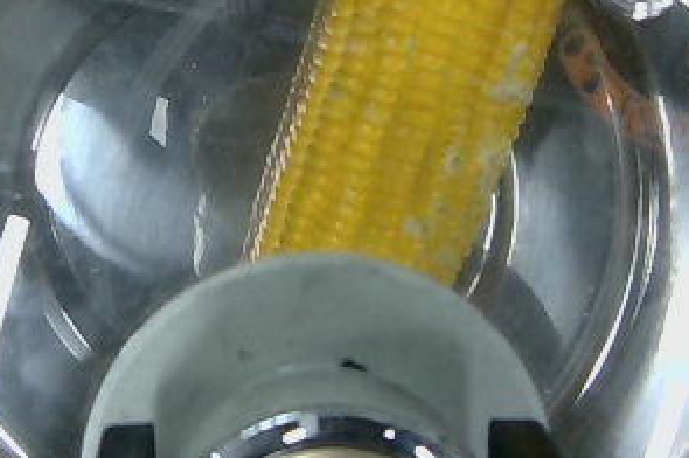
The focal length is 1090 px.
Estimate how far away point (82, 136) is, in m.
0.280
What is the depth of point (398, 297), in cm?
16.0
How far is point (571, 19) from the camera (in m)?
0.245
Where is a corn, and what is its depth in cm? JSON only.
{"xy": [409, 96], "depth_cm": 23.5}
